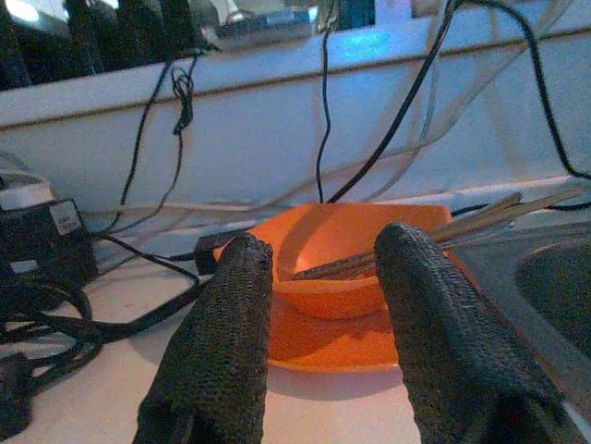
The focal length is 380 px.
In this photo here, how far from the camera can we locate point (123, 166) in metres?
0.453

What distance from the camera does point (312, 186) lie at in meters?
0.446

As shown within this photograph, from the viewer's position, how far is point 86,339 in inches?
11.88

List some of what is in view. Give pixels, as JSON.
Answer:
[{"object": "orange plastic bowl", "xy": [336, 254]}]

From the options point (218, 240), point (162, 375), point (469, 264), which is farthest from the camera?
point (218, 240)

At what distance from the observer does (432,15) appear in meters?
0.410

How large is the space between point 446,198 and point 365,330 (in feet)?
0.807

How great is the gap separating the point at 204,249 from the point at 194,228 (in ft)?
0.193

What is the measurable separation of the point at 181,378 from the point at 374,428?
0.172 metres

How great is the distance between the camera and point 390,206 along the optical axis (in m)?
0.371

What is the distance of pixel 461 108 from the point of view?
41.0cm

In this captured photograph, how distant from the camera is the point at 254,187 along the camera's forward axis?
45.4cm

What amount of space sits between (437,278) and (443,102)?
0.396 metres

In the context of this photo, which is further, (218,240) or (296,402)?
(218,240)

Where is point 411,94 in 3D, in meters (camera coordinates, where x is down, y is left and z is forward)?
(-0.124, -0.108, 0.359)

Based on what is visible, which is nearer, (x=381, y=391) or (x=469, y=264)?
(x=381, y=391)

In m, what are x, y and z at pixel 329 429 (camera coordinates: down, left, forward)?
(0.110, -0.016, 0.200)

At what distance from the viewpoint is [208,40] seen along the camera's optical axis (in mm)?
368
